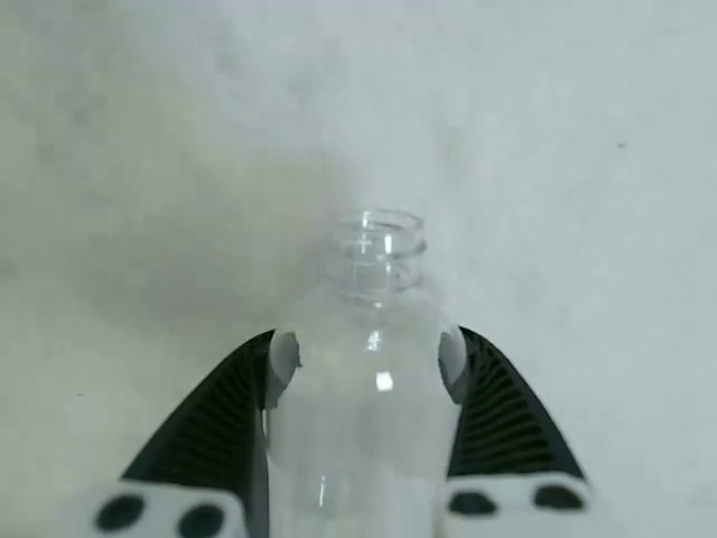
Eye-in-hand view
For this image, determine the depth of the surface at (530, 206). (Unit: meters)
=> 0.121 m.
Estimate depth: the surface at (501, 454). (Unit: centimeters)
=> 8.6 cm.
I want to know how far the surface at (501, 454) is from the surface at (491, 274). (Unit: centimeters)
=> 5.3 cm.
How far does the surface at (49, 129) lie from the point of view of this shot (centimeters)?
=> 11.9 cm.
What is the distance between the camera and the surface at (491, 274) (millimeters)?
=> 128 mm.
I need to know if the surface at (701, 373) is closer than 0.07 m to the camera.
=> No.
